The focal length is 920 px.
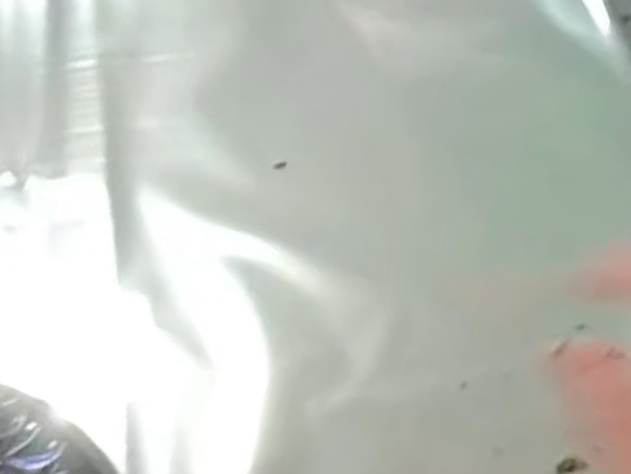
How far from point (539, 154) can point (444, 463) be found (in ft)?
0.66

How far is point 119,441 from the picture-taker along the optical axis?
0.46m

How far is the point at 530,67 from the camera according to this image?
0.59 m

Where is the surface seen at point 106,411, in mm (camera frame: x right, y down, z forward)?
(-107, 89, 466)

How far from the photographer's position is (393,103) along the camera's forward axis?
571 millimetres

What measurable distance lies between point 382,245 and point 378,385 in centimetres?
8.4

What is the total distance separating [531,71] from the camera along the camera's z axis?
23.18 inches

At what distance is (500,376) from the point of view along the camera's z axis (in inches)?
18.65

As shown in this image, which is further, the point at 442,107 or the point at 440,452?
the point at 442,107

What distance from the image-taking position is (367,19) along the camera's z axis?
603 millimetres

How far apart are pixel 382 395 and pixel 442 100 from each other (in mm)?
202

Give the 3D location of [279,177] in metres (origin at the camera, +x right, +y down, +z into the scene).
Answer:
(-0.021, -0.034, 0.527)

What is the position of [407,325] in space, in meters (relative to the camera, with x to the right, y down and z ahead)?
(0.045, 0.044, 0.482)

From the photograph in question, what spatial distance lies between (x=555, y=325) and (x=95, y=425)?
0.24 meters

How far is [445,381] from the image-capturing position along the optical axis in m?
0.47

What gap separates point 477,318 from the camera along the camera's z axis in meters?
0.49

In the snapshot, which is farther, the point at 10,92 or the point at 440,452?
the point at 10,92

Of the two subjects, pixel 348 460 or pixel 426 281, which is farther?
pixel 426 281

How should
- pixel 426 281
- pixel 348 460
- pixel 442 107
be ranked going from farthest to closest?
pixel 442 107 > pixel 426 281 > pixel 348 460

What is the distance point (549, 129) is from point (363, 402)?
0.21m

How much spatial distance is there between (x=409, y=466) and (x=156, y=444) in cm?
12.4

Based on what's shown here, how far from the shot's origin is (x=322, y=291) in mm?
487

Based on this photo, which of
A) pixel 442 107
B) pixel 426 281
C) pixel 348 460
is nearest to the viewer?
pixel 348 460
